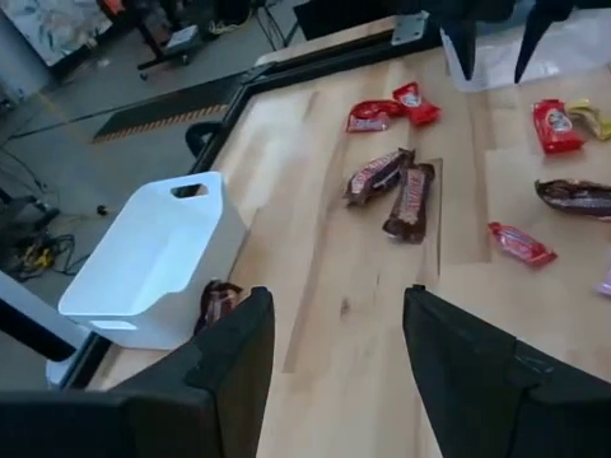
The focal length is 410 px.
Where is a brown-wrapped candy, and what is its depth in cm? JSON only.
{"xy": [574, 196], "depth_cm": 34.2}
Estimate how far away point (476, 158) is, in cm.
44.7
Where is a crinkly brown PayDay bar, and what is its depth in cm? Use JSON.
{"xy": [405, 224], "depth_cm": 39.9}
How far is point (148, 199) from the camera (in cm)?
52.5
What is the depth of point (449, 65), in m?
0.60
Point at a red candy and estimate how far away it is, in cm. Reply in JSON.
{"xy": [516, 241], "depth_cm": 34.9}
